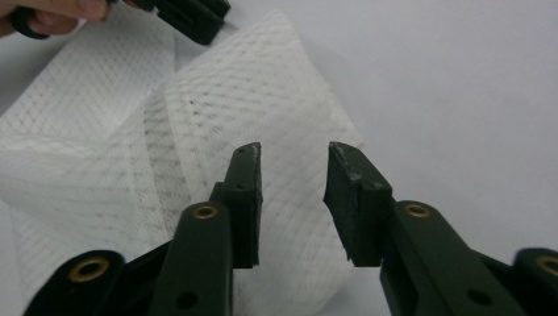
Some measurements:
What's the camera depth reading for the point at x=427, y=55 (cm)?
It's about 19.3 centimetres away.
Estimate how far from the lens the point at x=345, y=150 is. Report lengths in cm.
Maybe 9.6 centimetres.
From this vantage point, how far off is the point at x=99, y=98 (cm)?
Around 22.0 centimetres.
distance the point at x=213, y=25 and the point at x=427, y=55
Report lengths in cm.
14.7 centimetres or so.
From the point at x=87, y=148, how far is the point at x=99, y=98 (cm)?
The distance is about 4.7 centimetres.
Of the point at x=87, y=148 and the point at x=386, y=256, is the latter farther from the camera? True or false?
false
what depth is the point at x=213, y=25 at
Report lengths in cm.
I'd estimate 19.8 centimetres.
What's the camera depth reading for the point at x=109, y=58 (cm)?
I'd say 22.7 centimetres.
